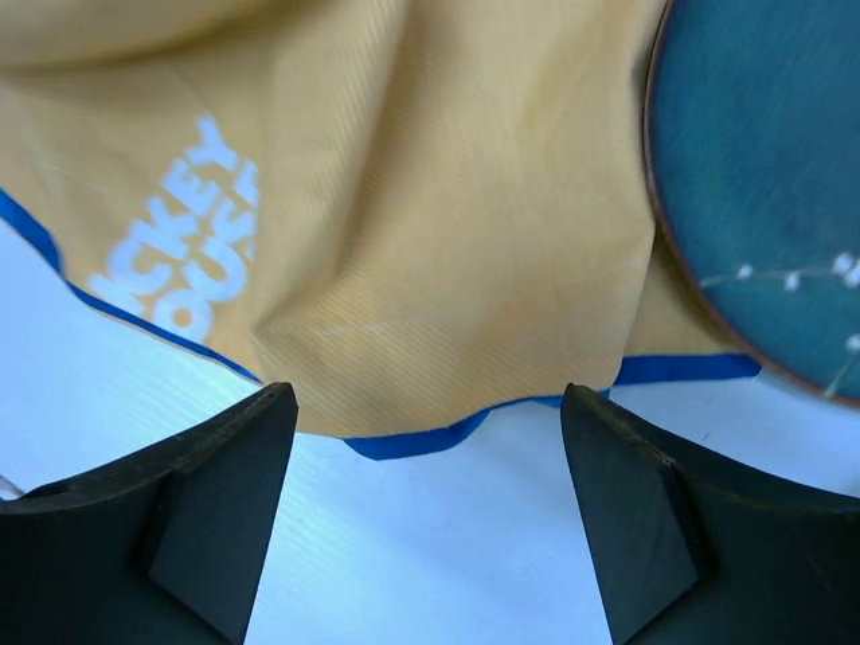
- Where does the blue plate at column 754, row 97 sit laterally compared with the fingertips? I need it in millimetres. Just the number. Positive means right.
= +122
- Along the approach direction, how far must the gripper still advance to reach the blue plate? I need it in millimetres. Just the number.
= 110
